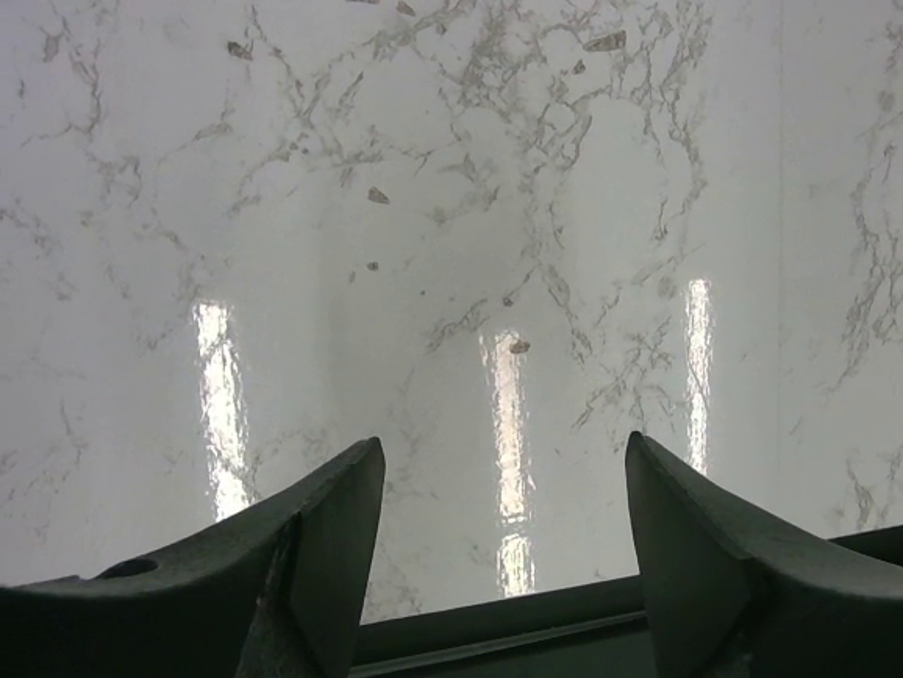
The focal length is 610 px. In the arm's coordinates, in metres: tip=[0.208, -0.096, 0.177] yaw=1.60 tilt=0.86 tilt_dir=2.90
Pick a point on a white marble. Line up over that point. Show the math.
White marble: pixel (502, 235)
Going straight down, the gripper lands at: (406, 396)
Error right in the picture ≈ 0.049 m
Error up in the picture ≈ 0.083 m
Picture right, in the arm's axes = (cos(yaw), sin(yaw)) = (cos(1.60), sin(1.60)) = (-0.029, 1.000)
Picture up, in the arm's axes = (-sin(yaw), cos(yaw)) = (-1.000, -0.029)
Move = error right × picture right + error up × picture up = 0.049 × (-0.029, 1.000) + 0.083 × (-1.000, -0.029) = (-0.084, 0.047) m
Goal = tip + move = (0.208, -0.096) + (-0.084, 0.047) = (0.124, -0.049) m
Length of the move = √((-0.084)² + 0.047²) = 0.096 m
Lined up before the move (within 0.02 m)? 0.096 ≥ 0.02, so no
